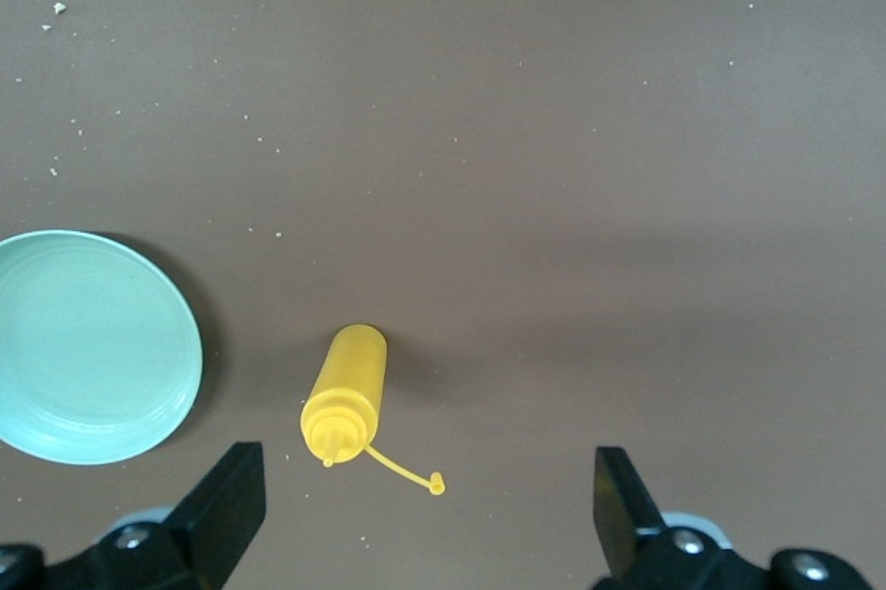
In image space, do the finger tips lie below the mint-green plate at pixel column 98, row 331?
Yes.

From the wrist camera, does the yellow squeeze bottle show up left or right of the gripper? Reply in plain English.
Aligning the TCP with the yellow squeeze bottle requires a shift to the left.

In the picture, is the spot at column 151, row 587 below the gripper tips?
Yes.

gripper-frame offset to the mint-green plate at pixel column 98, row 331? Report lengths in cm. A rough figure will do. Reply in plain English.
Using the gripper's own axes, the move from the fingertips to the mint-green plate at pixel column 98, row 331 is 30 cm left, 4 cm down and 30 cm forward.

